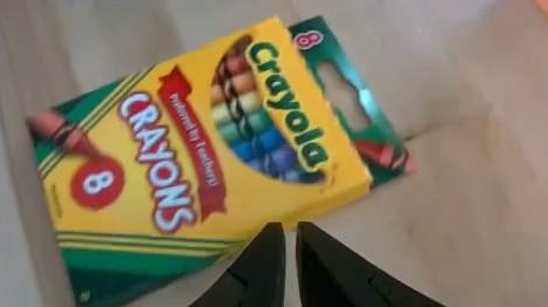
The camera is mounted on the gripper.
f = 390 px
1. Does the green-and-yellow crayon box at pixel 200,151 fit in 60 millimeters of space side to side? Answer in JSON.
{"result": false}
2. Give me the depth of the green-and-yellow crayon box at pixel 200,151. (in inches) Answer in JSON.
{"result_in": 4.8}
